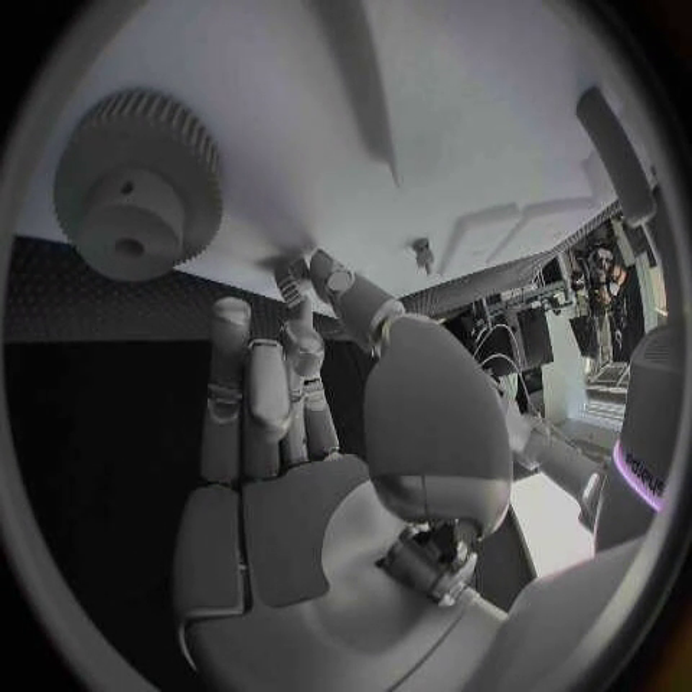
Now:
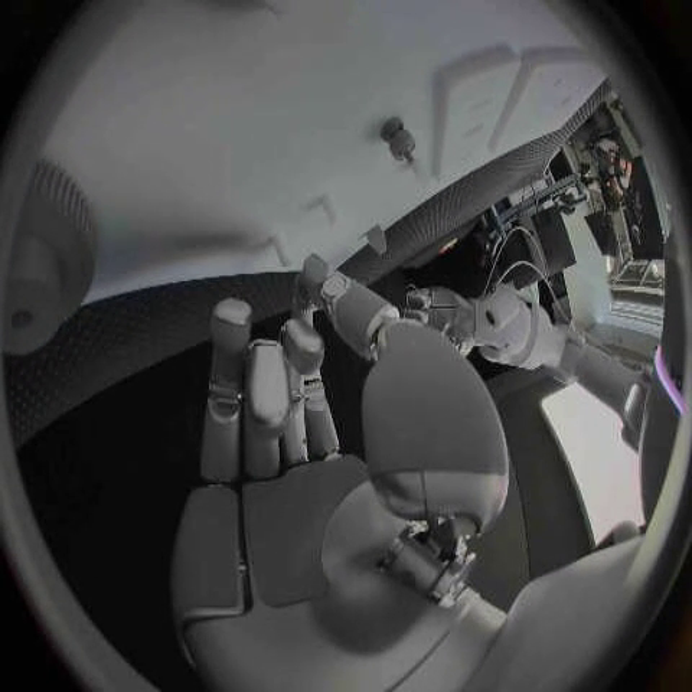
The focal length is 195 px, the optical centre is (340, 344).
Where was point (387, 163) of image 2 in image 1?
[411, 265]
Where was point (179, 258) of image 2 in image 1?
[250, 275]
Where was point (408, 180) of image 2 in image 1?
[421, 275]
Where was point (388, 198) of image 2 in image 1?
[402, 282]
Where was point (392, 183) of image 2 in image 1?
[408, 274]
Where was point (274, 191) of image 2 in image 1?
[335, 260]
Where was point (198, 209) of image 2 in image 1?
[285, 251]
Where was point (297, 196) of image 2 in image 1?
[346, 267]
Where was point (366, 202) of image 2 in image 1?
[386, 282]
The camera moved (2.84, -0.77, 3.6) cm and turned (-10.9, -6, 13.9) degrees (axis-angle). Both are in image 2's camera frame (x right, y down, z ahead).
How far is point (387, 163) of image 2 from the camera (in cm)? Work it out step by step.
Same point in image 1: (411, 265)
Lens distortion: too large to triangulate
Estimated depth ≈ 10.7 cm
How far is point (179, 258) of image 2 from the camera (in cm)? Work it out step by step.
Same point in image 1: (250, 275)
Lens distortion: too large to triangulate
Estimated depth ≈ 7.6 cm
